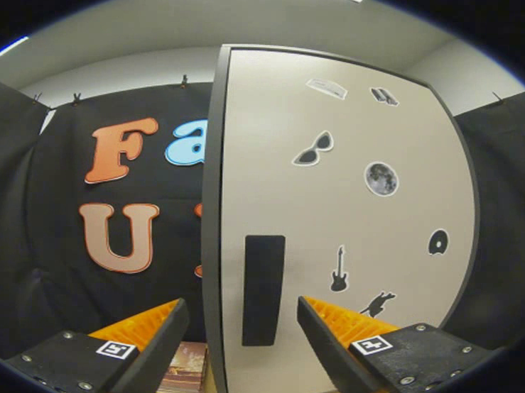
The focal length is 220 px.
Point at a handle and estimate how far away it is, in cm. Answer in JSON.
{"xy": [263, 289], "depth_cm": 19.6}
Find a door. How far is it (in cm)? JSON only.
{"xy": [343, 223], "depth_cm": 20.9}
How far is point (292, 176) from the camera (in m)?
0.21
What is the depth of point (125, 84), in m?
0.64
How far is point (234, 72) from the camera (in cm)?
20.0
